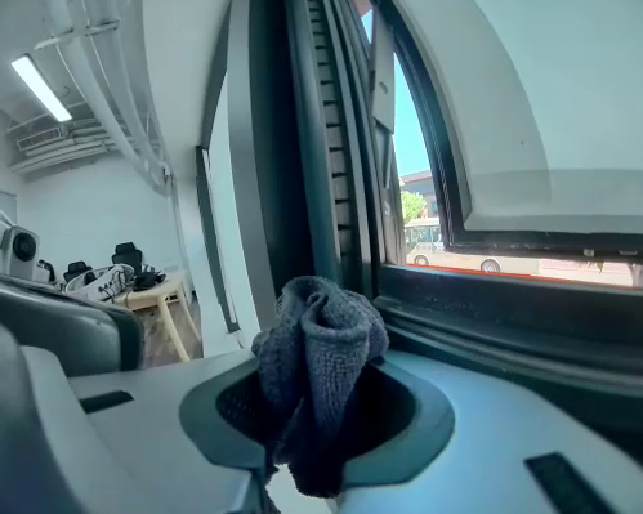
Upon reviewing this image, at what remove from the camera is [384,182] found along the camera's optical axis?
143 millimetres

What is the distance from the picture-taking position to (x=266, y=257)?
0.400ft

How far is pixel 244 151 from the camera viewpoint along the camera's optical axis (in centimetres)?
13.3

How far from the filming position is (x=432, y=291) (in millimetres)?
92

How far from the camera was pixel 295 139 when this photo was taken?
0.365ft

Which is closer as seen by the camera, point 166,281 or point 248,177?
point 248,177

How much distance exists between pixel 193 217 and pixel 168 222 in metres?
0.986

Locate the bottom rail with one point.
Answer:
[559,320]

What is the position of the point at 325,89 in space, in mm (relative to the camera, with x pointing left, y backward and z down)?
(-2, -94, -100)

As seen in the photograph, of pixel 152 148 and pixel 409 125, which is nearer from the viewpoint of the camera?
pixel 409 125

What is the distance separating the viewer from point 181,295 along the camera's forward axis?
53.35 inches

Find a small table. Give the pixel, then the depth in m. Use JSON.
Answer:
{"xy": [157, 299], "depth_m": 0.920}

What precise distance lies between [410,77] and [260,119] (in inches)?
7.37

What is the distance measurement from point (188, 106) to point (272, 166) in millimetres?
1367

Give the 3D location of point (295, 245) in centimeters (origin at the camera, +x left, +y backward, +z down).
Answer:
(1.6, -12.2, -0.7)

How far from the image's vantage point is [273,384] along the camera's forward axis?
0.062 m

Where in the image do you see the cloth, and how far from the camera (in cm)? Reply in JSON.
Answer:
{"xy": [318, 351], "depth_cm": 5.7}

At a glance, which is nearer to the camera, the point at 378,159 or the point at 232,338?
the point at 378,159

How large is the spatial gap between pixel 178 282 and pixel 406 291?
5.058ft

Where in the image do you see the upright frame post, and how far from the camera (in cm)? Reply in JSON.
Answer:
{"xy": [293, 119], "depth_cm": 10.9}

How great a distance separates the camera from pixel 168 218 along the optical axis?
2.629m
